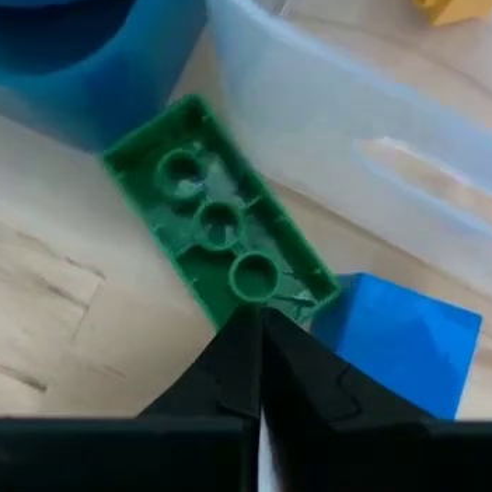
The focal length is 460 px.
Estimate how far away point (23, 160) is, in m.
0.139
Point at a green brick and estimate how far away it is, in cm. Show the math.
Position in the image: (215, 227)
Endpoints: (173, 264), (270, 192)
Span in pixels = √((270 − 173)² + (264 − 192)²) = 121 px
Physical span ≈ 3.1 cm
Distance from the camera = focal length × physical span / span in pixels = 460 × 3.1 / 121 = 11.8 cm
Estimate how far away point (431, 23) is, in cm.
14.1
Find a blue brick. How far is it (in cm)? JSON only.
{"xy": [400, 342], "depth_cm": 10.4}
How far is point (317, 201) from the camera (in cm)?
14.0
